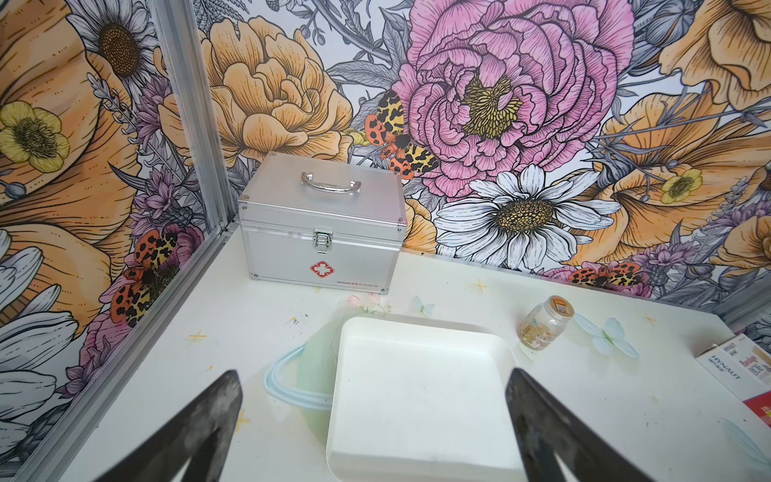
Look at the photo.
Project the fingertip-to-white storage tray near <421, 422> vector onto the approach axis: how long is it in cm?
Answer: 15.7
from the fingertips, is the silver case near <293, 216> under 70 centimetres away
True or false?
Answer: True
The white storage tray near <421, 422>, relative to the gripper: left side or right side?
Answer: right
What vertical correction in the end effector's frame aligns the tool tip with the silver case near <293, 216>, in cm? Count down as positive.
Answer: 7.3
